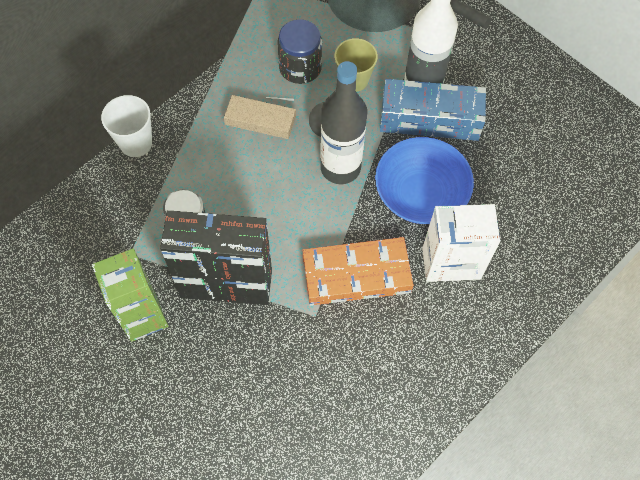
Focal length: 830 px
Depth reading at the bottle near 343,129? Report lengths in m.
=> 1.35 m
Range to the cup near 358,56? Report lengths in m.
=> 1.60 m
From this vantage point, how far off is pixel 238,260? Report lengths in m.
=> 1.25 m
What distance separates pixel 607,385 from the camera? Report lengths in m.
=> 2.26 m
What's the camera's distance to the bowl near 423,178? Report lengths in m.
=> 1.53 m
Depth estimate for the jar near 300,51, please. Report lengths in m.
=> 1.52 m
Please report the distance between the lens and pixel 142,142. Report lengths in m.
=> 1.50 m
